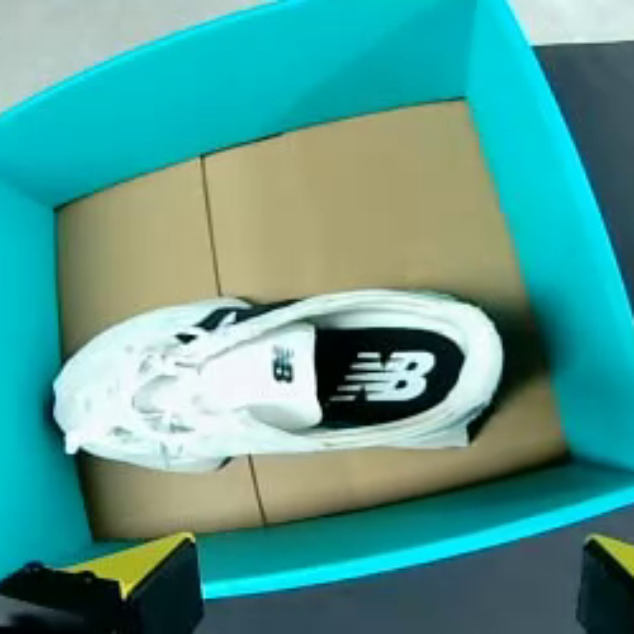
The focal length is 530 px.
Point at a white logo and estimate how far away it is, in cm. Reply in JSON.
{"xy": [394, 379], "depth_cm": 30.6}
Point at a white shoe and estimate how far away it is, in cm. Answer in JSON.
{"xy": [186, 386], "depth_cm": 27.1}
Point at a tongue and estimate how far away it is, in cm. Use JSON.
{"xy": [265, 379], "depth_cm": 26.3}
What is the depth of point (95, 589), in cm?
7.2
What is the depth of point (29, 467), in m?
0.293
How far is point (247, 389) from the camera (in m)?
0.264
